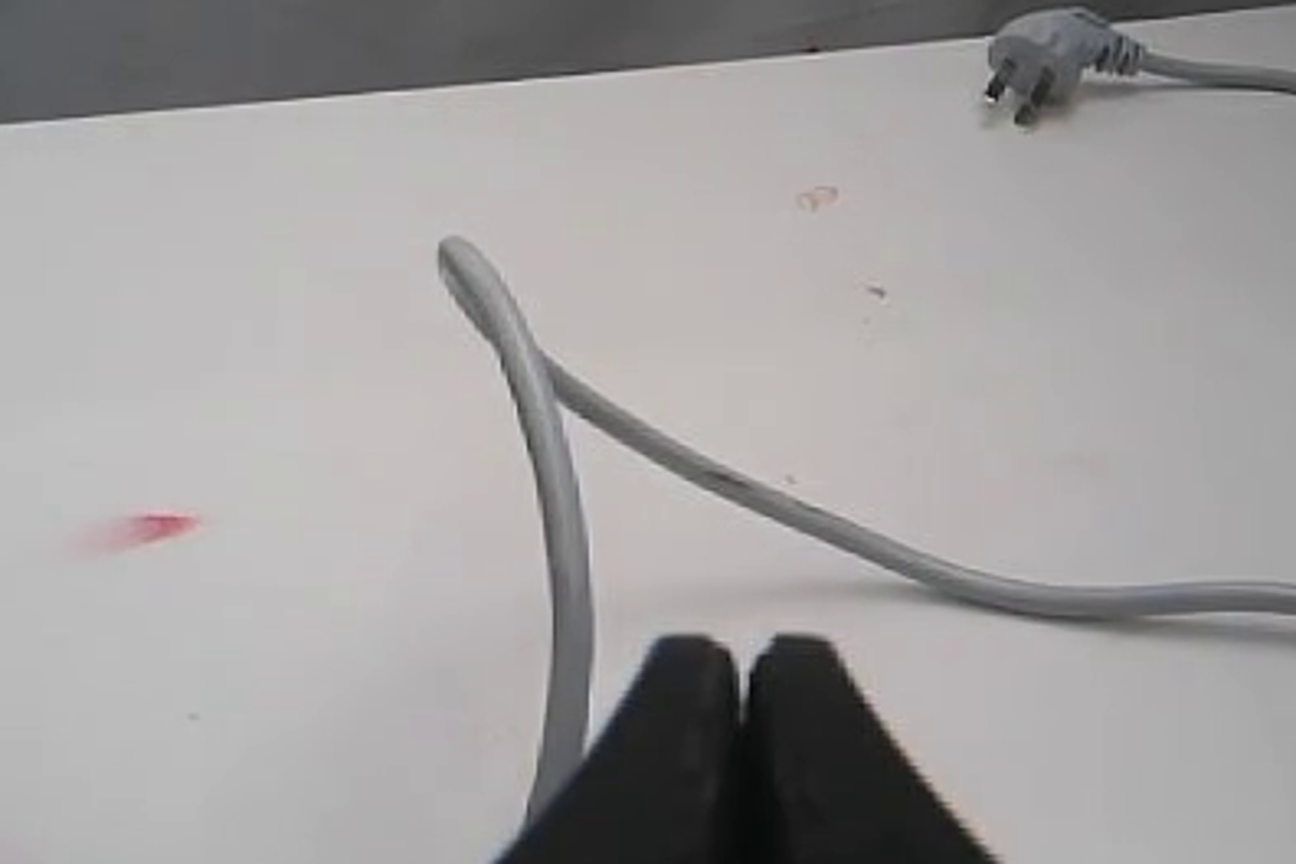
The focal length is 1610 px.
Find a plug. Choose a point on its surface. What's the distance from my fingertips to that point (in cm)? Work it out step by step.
Where the fingertips would meet: at (740, 832), depth ≈ 12.0 cm
Plug: at (1042, 63), depth ≈ 60.5 cm
Ahead = object depth - fingertip depth = 60.5 - 12.0 = 48.5 cm
Right of the fingertips ≈ 11.9 cm
Down from the fingertips ≈ -15.2 cm
Distance = √(ahead² + right² + down²) = √(48.5² + 11.9² + (-15.2)²) = 52.2 cm
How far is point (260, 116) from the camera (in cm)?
67.1
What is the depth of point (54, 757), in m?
0.376
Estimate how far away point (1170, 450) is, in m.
0.441
